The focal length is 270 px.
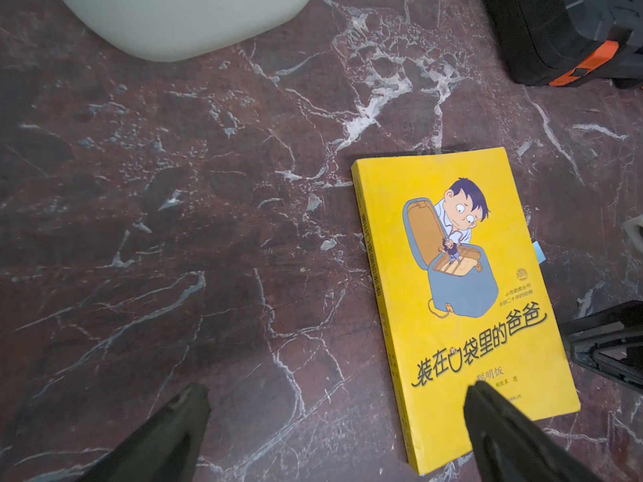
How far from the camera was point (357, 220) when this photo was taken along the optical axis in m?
0.213

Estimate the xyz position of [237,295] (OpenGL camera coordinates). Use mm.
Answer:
(-53, -33, -178)

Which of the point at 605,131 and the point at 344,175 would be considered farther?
the point at 605,131

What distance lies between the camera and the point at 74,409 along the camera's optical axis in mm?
145

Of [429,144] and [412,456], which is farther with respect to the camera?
[429,144]

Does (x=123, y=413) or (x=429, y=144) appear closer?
(x=123, y=413)

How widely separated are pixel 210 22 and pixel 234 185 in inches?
3.78

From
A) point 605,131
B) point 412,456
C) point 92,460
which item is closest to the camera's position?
point 92,460

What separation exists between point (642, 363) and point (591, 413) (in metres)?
0.080

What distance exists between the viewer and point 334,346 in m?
0.189

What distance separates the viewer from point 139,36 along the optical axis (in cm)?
16.5

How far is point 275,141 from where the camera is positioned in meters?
0.205

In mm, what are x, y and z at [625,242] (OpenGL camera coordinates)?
(380, -2, -316)

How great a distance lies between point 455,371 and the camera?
0.194 meters

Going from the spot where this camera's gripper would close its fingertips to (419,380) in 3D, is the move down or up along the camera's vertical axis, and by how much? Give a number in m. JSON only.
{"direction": "down", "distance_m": 0.042}

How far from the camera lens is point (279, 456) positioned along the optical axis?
16.7cm

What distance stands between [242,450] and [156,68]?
0.777 feet

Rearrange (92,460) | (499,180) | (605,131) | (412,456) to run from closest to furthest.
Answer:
1. (92,460)
2. (412,456)
3. (499,180)
4. (605,131)

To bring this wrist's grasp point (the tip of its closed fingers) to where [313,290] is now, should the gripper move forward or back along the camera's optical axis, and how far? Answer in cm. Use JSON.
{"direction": "forward", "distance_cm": 9.7}

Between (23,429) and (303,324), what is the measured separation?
0.471ft

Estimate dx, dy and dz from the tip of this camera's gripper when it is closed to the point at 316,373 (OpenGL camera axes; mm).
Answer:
(-8, -33, -87)

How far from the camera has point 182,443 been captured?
0.083 m

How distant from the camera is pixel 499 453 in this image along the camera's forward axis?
0.076 m

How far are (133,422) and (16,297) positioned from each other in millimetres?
85

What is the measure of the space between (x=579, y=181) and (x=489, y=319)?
0.246 metres

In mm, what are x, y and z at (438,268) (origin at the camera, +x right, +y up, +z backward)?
(92, -20, -206)

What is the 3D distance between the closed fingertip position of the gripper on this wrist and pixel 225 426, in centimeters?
10.5
